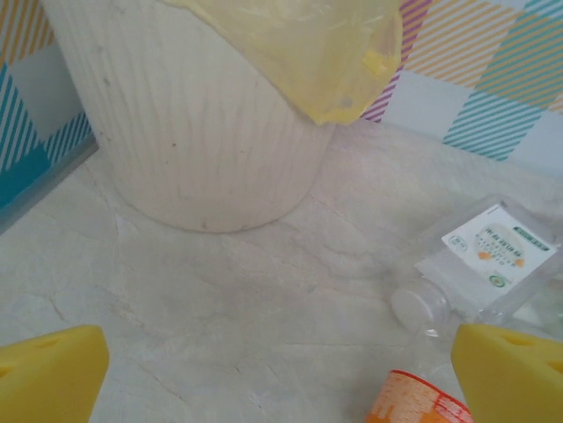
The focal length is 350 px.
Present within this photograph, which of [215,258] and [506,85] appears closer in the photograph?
[215,258]

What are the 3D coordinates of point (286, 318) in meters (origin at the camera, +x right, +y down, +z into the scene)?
(0.008, 0.083, 0.271)

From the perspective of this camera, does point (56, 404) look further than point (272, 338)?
No

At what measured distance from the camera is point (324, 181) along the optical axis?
0.382 meters

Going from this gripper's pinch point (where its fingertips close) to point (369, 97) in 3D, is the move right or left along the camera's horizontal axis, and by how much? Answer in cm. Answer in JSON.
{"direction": "right", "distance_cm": 6.0}

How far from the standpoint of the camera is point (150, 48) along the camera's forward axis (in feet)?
0.580

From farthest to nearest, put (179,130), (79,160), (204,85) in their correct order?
(79,160)
(179,130)
(204,85)

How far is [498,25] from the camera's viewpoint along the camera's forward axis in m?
0.363

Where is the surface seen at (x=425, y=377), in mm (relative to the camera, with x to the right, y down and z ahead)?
(111, 123, 255)

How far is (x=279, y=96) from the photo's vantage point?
19.6cm

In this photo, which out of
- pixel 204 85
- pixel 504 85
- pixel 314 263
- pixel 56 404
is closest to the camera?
pixel 56 404

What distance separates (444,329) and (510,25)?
331mm

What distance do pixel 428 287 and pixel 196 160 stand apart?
191 millimetres

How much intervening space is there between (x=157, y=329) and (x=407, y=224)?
10.15 inches

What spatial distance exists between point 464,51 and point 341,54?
29.6 cm

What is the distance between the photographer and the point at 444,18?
14.65 inches

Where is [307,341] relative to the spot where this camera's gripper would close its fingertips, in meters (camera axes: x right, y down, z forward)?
(0.023, 0.062, 0.169)

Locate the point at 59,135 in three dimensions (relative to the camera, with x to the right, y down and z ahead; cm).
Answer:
(-24.5, -8.7, 38.6)

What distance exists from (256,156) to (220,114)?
41mm

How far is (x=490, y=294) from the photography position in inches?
9.90

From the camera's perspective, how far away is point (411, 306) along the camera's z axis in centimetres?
25.8

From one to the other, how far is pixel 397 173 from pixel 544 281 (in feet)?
0.608

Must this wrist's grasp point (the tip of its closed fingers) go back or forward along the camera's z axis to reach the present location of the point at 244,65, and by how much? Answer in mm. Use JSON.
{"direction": "forward", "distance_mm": 85}

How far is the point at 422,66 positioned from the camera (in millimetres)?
412

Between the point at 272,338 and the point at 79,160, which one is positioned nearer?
the point at 272,338

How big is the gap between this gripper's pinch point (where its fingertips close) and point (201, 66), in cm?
14.8

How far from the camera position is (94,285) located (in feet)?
0.873
